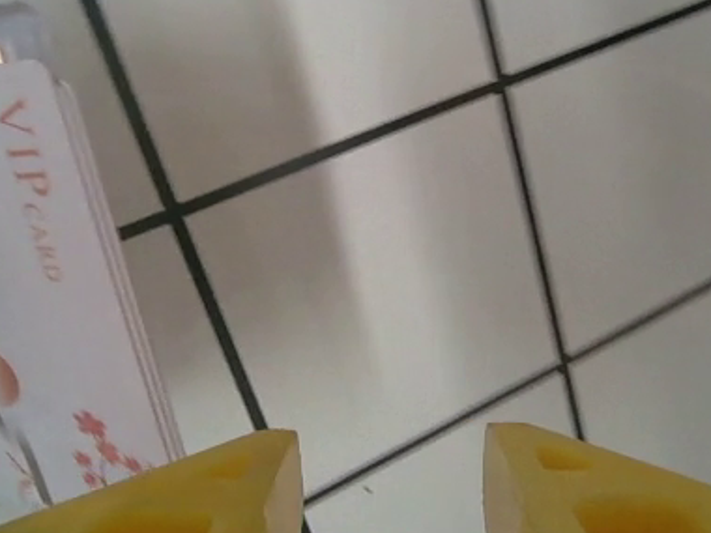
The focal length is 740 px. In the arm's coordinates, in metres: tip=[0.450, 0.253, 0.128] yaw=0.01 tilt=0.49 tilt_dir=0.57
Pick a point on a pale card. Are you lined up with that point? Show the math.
Pale card: pixel (21, 279)
Spot straight below the gripper: (209, 245)
Offset right in the image ≈ -0.042 m
Offset up in the image ≈ 0.013 m, ignoring height (the point only appears below the landing spot because of the viewpoint)
Image right, in the arm's axes = (cos(yaw), sin(yaw)) = (cos(0.01), sin(0.01)) = (1.000, 0.010)
Image up, in the arm's axes = (-sin(yaw), cos(yaw)) = (-0.010, 1.000)
Move = offset right × image right + offset up × image up = -0.042 × (1.000, 0.010) + 0.013 × (-0.010, 1.000) = (-0.042, 0.013) m
Goal = tip + move = (0.450, 0.253) + (-0.042, 0.013) = (0.408, 0.266) m
Length of the move = √((-0.042)² + 0.013²) = 0.044 m
Lined up (within 0.02 m)? 0.044 ≥ 0.02, so no
